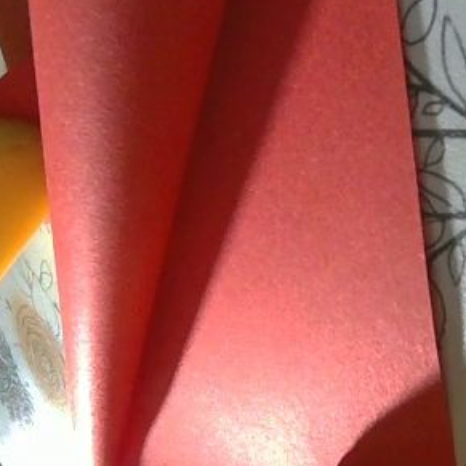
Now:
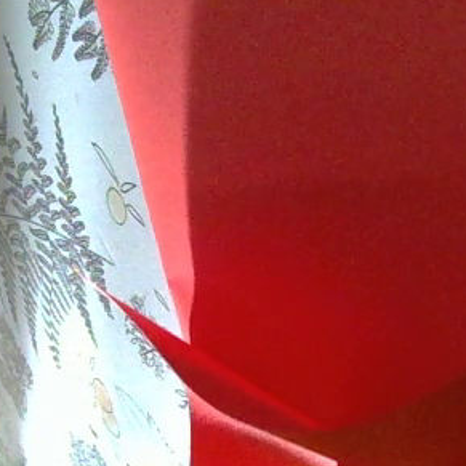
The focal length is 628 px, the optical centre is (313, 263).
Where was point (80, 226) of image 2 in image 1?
out of view
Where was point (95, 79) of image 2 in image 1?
out of view
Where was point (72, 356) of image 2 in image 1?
out of view
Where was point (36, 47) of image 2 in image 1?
out of view
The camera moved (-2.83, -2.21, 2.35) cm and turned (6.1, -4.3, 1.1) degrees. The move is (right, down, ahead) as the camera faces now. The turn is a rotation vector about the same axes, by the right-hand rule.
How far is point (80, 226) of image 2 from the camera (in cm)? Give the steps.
Match in image 1: out of view, so can't triangulate
Depth by eye ≈ 14.5 cm
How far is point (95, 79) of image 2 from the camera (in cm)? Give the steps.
Match in image 1: out of view, so can't triangulate
Depth by eye ≈ 11.7 cm
